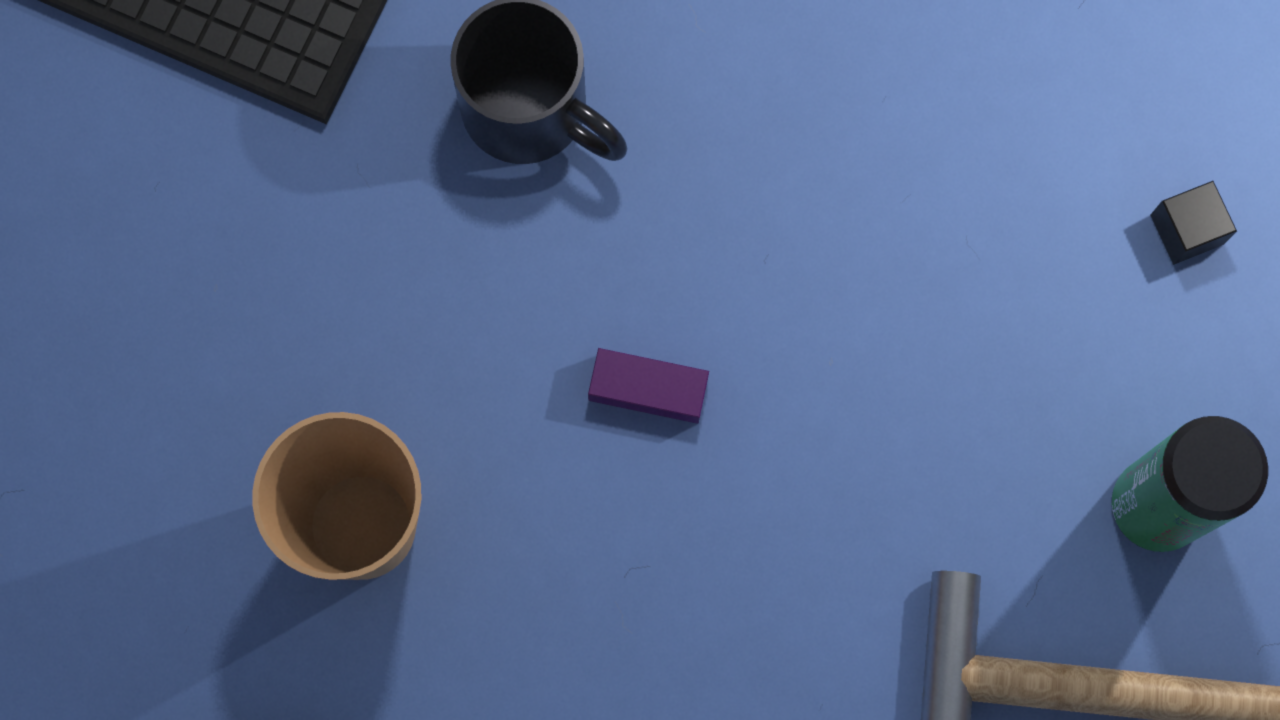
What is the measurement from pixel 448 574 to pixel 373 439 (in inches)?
4.37

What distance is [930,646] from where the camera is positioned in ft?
4.13

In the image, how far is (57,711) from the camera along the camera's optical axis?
1.27 meters

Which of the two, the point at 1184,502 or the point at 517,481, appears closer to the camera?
the point at 1184,502

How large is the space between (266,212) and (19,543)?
0.23 meters

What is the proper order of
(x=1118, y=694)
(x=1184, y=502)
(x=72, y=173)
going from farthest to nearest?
(x=72, y=173), (x=1118, y=694), (x=1184, y=502)

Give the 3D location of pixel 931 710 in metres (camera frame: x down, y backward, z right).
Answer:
(0.188, -1.248, 0.156)

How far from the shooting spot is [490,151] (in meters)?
1.32

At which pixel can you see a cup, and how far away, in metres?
(338, 497), 1.289 metres

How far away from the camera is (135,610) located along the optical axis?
127.9cm

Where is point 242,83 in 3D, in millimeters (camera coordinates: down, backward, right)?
(-158, -1329, -226)

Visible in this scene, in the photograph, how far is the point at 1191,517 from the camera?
3.839 ft

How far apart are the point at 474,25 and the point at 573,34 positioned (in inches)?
2.20

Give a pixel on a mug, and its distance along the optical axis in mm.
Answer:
(526, 80), 1339 mm

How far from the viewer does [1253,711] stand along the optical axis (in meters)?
1.25

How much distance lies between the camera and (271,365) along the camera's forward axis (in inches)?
51.49

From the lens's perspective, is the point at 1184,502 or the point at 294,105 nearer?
the point at 1184,502

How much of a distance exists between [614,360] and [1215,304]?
34.2 cm

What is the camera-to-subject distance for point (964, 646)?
4.110 ft
